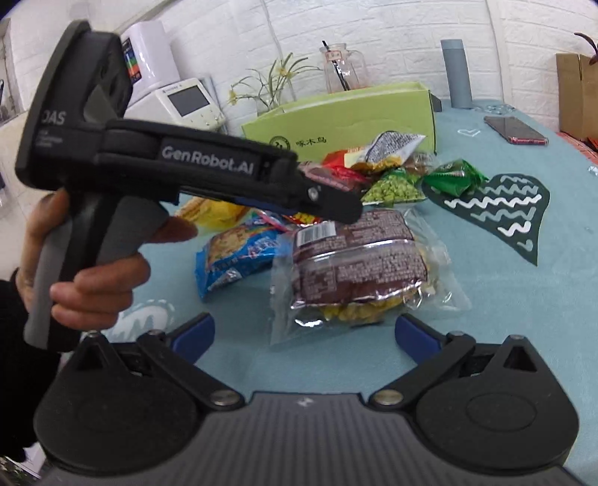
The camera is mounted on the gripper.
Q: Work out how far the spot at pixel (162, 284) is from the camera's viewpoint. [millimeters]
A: 262 mm.
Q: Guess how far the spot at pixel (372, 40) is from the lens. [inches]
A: 24.5 in.
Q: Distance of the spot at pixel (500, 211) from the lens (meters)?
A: 0.207 m.
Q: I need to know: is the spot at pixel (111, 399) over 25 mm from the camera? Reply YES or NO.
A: YES.
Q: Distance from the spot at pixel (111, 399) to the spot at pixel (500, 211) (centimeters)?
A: 28.2 cm.
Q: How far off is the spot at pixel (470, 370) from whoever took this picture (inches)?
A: 3.0 in.
